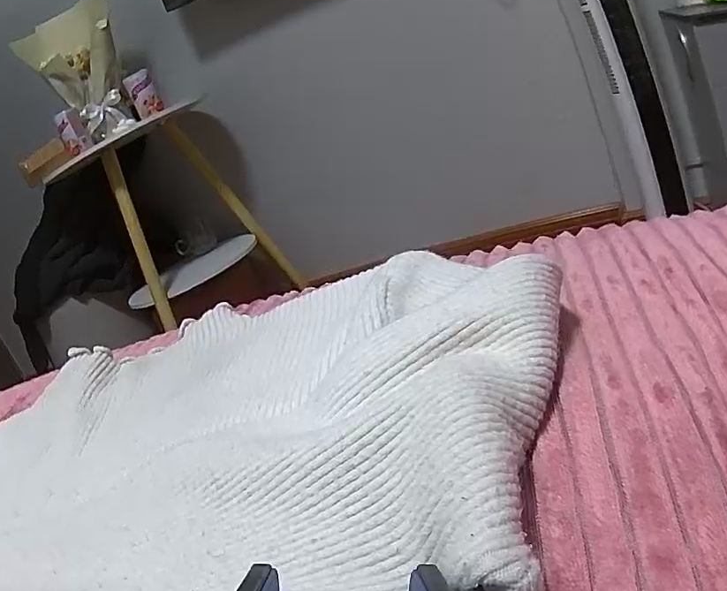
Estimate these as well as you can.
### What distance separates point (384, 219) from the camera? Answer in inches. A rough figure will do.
~72in.

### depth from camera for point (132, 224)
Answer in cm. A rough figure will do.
~157cm.

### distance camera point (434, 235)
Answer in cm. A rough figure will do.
~182cm.

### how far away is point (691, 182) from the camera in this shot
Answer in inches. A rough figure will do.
~53in.

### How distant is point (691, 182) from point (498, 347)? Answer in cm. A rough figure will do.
~135cm.

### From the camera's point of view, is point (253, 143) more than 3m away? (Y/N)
N.

